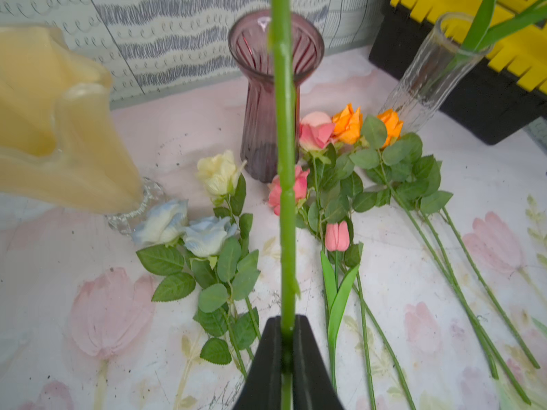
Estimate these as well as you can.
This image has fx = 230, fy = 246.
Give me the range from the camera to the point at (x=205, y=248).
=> 30.9 centimeters
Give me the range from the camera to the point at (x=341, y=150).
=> 43.3 centimeters
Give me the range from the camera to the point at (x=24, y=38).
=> 20.2 centimeters
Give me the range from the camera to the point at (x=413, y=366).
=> 32.3 centimeters
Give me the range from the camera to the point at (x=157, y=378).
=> 31.2 centimeters
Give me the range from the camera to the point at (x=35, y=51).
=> 20.9 centimeters
